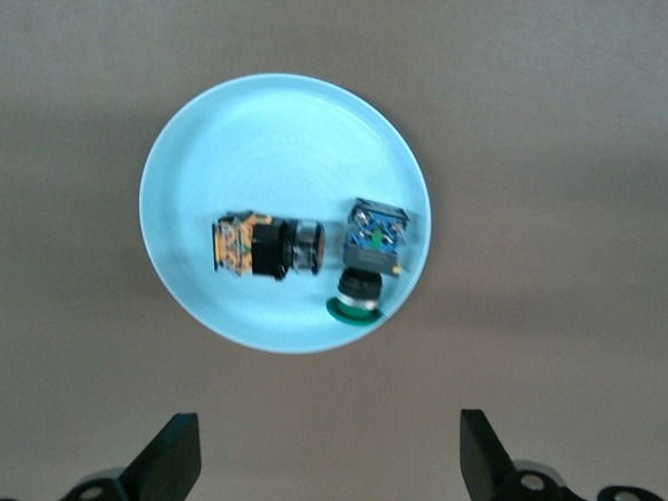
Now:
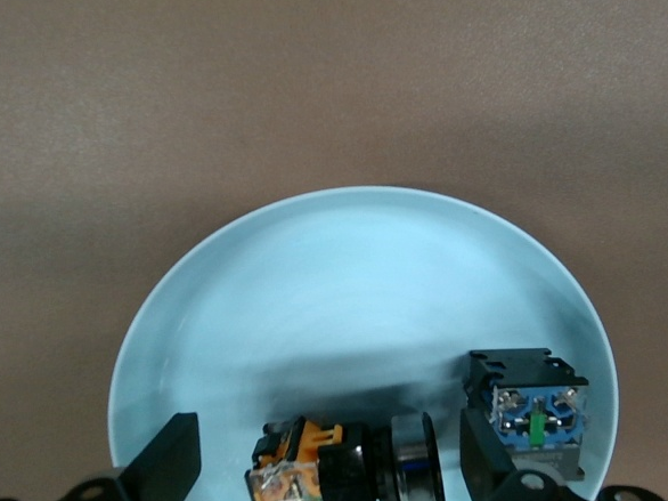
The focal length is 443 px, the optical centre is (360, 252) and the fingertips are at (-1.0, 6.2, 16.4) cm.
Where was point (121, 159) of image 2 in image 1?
[178, 27]
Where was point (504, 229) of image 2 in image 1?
[390, 131]
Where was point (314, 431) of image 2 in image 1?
[256, 216]
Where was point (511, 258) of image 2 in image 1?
[391, 149]
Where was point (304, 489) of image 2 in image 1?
[243, 241]
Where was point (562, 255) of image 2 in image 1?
[418, 154]
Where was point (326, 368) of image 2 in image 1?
[270, 186]
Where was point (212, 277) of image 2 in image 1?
[215, 113]
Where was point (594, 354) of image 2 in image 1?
[422, 213]
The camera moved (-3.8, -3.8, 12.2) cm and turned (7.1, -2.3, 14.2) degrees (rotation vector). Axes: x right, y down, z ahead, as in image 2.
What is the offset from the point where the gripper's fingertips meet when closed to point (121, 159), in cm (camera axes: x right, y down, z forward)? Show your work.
Same point in image 1: (178, 27)
Lens distortion: small
Without the rotation = (178, 27) rotated by (-7.1, 2.3, -14.2) degrees = (166, 140)
Parallax in x = 166 - 121 = 45 px
Pixels from centre = 166 - 360 = -194 px
Depth = (focal length * move right - pixels from centre * move ahead) / parallax = (443 * (-3.8) - (-194) * 12.2) / 45 = (-1683.4 - (-2366.8)) / 45 = 683.4 / 45 = 15.2 cm
Right of the camera = (x - centre x) * depth / focal length = (121 - 360) * 15.2 / 443 = -8.2 cm
Down from the camera = (y - centre y) * depth / focal length = (159 - 252) * 15.2 / 443 = -3.2 cm
Offset = (right, down, depth) - fingertips = (-8.2, -3.2, 15.2) - (-1.0, 6.2, 16.4) = (-7.2, -9.4, -1.2) cm
Is that point where the fingertips would close? no
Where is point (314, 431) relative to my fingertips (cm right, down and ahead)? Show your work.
Same point in image 1: (256, 216)
Lens distortion: small
Without the rotation = (256, 216) rotated by (-7.1, 2.3, -14.2) degrees = (275, 295)
Parallax in y = 295 - 431 = -136 px
Pixels from centre = 295 - 252 = 43 px
Depth = (focal length * move down - pixels from centre * move ahead) / parallax = (443 * (-3.8) - 43 * 12.2) / (-136) = (-1683.4 - 524.6) / (-136) = -2208 / (-136) = 16.2 cm
Right of the camera = (x - centre x) * depth / focal length = (314 - 360) * 16.2 / 443 = -1.7 cm
Down from the camera = (y - centre y) * depth / focal length = (431 - 252) * 16.2 / 443 = 6.5 cm
Offset = (right, down, depth) - fingertips = (-1.7, 6.5, 16.2) - (-1.0, 6.2, 16.4) = (-0.7, 0.3, -0.2) cm
Is that point where the fingertips would close? yes
